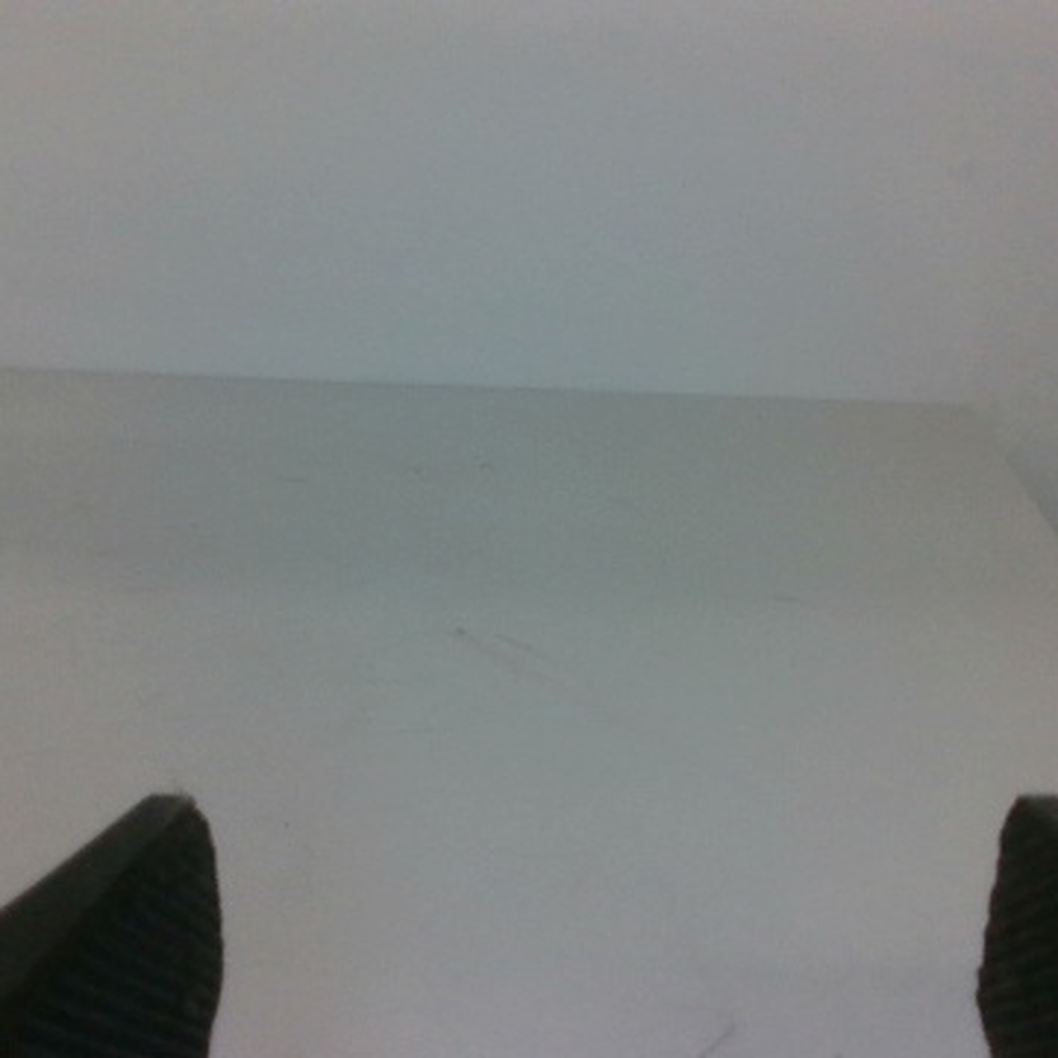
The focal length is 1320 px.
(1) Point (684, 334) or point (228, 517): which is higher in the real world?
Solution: Point (684, 334).
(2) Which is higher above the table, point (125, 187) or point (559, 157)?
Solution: Point (559, 157).
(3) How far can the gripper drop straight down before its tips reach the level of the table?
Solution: About 5.9 inches.
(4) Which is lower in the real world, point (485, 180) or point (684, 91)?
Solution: Point (485, 180).
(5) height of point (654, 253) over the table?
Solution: About 2.8 inches.
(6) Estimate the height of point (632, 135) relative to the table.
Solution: About 4.9 inches.
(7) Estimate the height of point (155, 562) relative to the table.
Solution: About 0.0 inches.
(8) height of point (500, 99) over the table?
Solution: About 5.4 inches.
